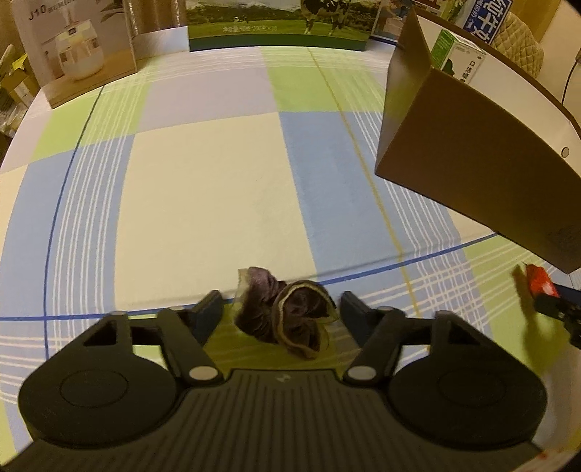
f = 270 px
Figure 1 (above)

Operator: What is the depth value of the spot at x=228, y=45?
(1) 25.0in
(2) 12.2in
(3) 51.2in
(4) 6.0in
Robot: 2
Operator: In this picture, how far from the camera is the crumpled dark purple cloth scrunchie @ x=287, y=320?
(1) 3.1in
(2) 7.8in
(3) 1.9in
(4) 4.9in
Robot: 4
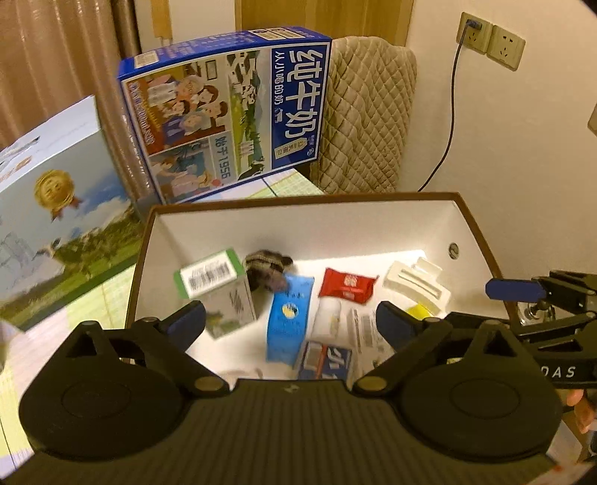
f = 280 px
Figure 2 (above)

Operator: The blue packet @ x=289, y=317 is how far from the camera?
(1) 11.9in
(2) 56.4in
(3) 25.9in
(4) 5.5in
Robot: 1
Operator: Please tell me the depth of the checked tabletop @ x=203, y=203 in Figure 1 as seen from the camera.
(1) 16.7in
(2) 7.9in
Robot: 2
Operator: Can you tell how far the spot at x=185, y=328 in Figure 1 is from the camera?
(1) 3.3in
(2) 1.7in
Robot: 1
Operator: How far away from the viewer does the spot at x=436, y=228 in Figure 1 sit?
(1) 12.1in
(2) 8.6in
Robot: 2
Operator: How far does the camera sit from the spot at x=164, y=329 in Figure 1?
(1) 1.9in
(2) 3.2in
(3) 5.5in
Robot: 2
